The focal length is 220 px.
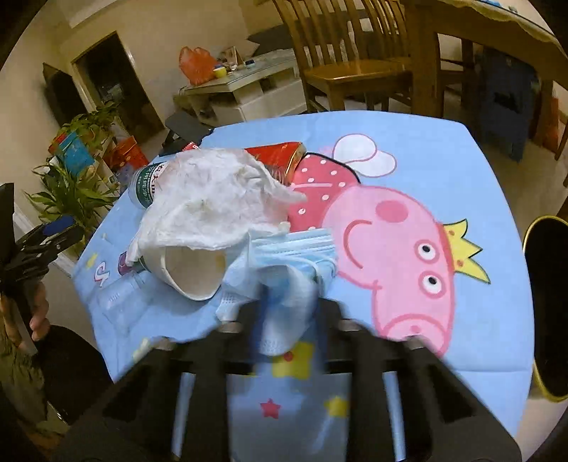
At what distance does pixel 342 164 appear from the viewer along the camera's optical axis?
0.686ft

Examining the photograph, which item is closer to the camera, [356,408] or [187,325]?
[356,408]

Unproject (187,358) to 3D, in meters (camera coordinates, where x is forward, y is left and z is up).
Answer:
(0.062, 0.036, -0.047)

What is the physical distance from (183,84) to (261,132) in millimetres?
3305

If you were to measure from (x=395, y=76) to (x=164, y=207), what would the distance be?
2.742ft

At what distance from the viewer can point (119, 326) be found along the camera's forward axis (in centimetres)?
15.5

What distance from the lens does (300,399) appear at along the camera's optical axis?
0.093 metres

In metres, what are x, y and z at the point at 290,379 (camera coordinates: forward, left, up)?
(0.104, -0.002, -0.087)

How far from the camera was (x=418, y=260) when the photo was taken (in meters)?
0.130

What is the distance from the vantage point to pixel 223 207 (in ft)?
0.462

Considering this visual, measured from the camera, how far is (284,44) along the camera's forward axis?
6.857 ft

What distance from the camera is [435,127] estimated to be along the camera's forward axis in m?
0.225

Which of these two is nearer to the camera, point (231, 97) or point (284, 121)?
point (284, 121)

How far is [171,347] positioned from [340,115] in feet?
1.092

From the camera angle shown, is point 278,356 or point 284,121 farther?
point 284,121

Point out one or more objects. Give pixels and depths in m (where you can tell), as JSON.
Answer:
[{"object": "red packet", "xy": [280, 153], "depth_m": 0.221}, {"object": "crumpled white tissue", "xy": [213, 203], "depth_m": 0.138}, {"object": "tipped cup", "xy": [192, 274]}, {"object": "blue face mask", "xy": [295, 256]}]

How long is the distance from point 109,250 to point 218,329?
288 mm

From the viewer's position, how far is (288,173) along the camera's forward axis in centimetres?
21.0
